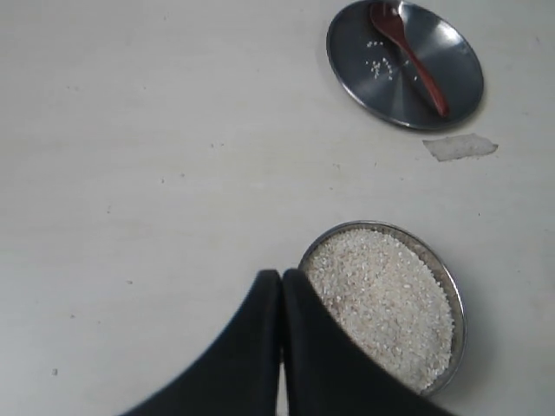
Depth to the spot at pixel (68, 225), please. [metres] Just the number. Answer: 0.384
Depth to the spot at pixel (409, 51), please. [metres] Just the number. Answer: 0.541
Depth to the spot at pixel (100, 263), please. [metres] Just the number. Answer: 0.373
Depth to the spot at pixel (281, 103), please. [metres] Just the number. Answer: 0.486
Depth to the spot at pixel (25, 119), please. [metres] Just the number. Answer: 0.423
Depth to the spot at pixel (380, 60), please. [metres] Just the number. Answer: 0.540
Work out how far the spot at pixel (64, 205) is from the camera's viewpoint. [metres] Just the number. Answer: 0.391
